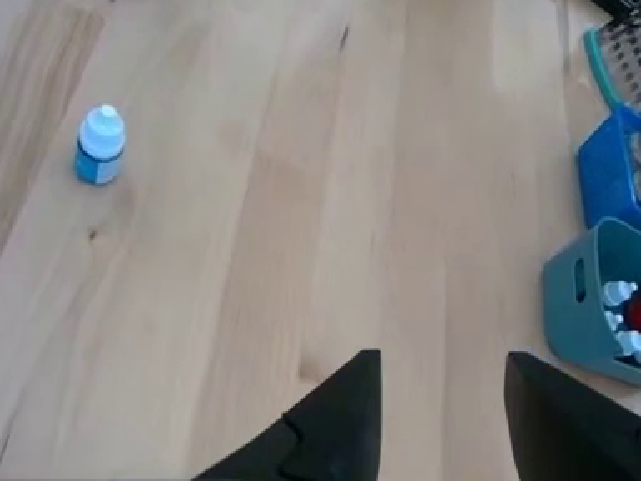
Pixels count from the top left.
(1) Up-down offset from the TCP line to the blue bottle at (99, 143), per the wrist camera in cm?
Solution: Up 3.0cm.
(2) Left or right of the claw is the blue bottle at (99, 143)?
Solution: Left.
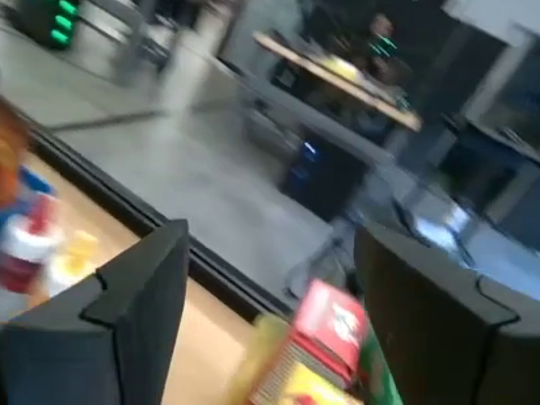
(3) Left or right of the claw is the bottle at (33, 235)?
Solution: Left.
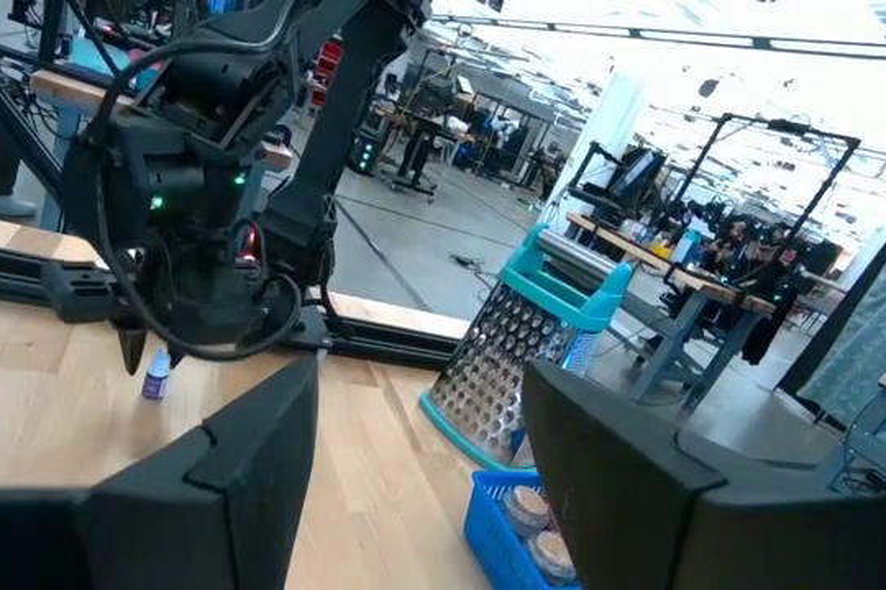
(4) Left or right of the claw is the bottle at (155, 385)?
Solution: Left.
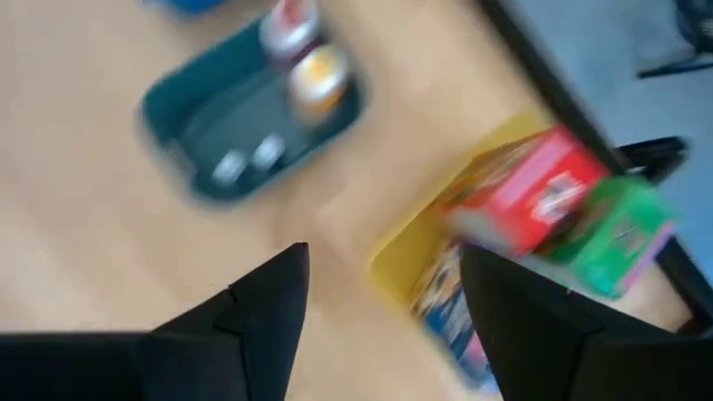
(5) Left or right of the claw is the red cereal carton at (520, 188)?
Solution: Right.
